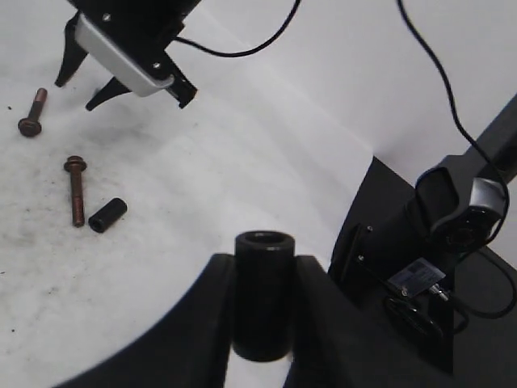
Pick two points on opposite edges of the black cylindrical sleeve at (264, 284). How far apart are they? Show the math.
Physical size ≈ 3.6 cm
Edge pixels: (263, 361), (265, 230)
Apparent size = sqrt((265 - 263)^2 + (361 - 230)^2) = 131 px
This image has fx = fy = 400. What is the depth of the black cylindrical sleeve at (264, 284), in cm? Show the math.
Depth = focal length * physical size / apparent size = 400 * 3.6 / 131 = 11.0 cm
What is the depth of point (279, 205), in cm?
52.0
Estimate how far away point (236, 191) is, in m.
0.494
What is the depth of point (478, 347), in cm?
52.0
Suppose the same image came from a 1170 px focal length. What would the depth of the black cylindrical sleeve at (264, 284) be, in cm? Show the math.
Depth = focal length * physical size / apparent size = 1170 * 3.6 / 131 = 32.2 cm
